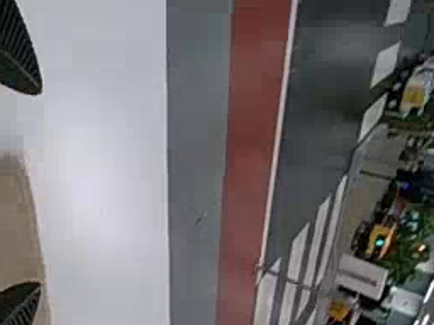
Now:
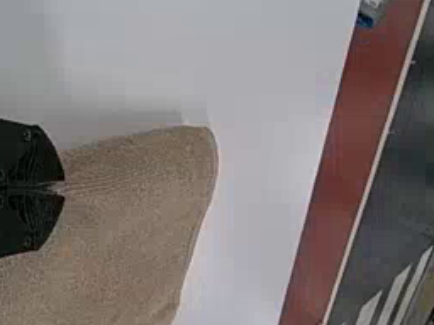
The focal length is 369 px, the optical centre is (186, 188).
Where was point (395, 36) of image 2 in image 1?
out of view
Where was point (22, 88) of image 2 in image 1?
out of view
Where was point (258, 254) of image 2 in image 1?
[117, 181]
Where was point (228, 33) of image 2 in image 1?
out of view
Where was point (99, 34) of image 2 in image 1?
out of view
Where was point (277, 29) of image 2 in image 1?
out of view
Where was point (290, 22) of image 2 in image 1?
out of view
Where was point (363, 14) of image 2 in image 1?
out of view
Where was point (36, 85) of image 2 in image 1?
out of view
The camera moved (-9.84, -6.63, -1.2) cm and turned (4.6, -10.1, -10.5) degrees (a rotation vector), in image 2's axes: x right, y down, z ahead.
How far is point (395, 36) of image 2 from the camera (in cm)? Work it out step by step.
Match in image 1: out of view, so can't triangulate
Estimated depth ~ 231.2 cm
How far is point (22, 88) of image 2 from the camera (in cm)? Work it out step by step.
Match in image 1: out of view, so can't triangulate
Estimated depth ~ 21.9 cm
